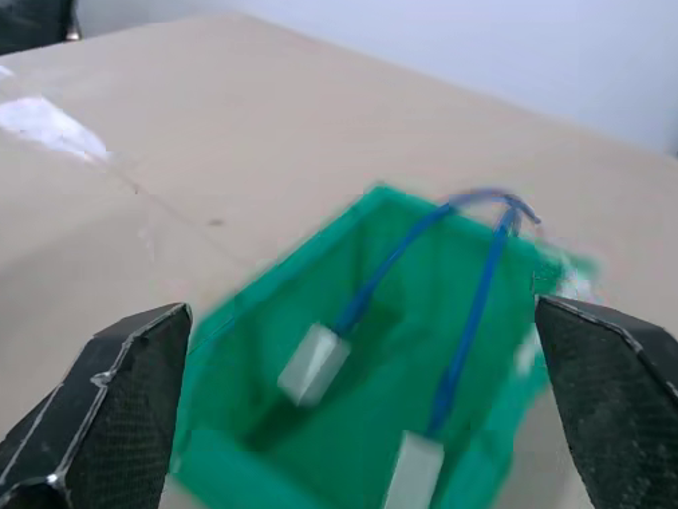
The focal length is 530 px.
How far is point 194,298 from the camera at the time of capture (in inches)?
12.75

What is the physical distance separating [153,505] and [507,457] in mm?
120

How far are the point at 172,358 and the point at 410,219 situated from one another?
0.195m

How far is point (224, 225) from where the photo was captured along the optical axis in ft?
1.268

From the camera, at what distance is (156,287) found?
1.085 feet

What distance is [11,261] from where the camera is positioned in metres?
0.342

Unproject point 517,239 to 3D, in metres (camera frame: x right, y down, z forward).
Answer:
(0.086, -0.007, 0.260)

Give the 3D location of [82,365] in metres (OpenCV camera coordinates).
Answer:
(-0.034, 0.015, 0.069)

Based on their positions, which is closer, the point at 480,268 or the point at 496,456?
the point at 496,456

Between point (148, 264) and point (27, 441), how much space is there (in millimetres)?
304

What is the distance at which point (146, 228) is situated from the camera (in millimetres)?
380

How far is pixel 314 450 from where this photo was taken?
0.764 feet

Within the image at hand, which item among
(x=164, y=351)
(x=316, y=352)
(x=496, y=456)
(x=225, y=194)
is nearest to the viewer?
(x=164, y=351)

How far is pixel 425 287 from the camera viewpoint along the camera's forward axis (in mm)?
278

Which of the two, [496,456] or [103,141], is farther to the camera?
[103,141]

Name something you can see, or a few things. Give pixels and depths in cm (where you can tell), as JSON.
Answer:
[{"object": "small white coupler", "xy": [408, 482], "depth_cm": 20.6}, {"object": "blue cable", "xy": [477, 306]}]

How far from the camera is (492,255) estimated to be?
26.2cm

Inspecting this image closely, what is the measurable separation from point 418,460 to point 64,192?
34.8 centimetres
